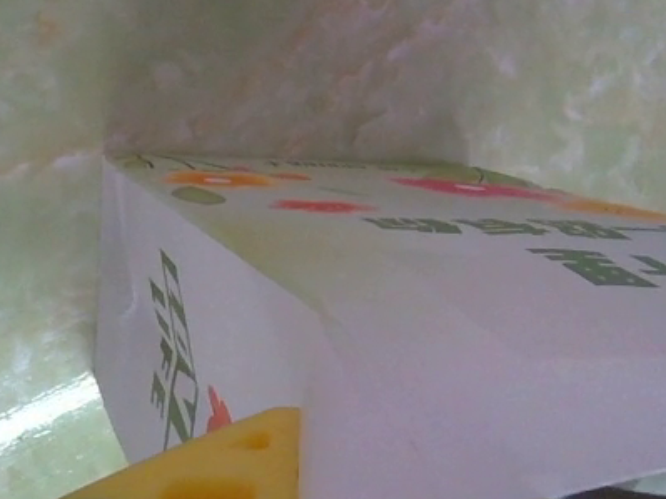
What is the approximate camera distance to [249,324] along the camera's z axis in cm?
10.9

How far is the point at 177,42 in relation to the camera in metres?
0.29

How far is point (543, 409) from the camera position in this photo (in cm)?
7.6

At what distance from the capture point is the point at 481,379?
0.258ft

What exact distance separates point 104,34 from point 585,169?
0.31 m

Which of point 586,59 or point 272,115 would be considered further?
point 586,59

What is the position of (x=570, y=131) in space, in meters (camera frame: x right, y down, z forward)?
(0.149, -0.075, 0.417)

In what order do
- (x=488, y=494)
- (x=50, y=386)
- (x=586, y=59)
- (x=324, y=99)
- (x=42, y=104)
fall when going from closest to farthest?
(x=488, y=494)
(x=42, y=104)
(x=50, y=386)
(x=324, y=99)
(x=586, y=59)

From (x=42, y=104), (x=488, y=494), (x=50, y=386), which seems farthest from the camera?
(x=50, y=386)

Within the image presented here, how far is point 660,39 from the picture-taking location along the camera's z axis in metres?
0.43

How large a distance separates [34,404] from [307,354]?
0.853 ft

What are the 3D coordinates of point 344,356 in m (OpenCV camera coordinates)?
(0.001, 0.012, 0.079)

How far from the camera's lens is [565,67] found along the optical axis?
1.322ft

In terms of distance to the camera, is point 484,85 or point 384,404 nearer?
point 384,404

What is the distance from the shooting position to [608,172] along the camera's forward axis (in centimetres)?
44.2

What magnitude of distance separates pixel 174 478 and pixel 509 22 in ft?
1.19

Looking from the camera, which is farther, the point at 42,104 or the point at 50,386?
the point at 50,386

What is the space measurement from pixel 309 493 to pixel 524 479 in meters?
0.02

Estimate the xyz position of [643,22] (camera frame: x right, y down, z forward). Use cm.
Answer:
(20.1, -14.7, 42.5)

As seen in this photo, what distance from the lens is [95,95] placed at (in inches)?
11.04

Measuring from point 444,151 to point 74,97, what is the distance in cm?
20.2

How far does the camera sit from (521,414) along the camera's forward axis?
0.07 m

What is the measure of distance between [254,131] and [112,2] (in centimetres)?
8.9
